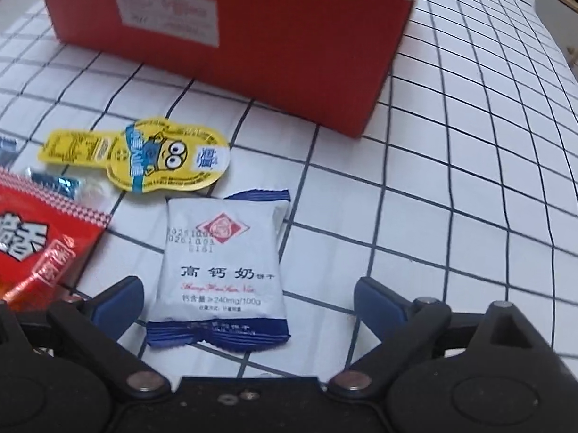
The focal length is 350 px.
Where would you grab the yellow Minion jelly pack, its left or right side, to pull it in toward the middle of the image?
right
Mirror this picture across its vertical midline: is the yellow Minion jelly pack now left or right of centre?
right
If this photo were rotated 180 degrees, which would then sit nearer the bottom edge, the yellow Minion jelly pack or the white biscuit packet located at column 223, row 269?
the yellow Minion jelly pack
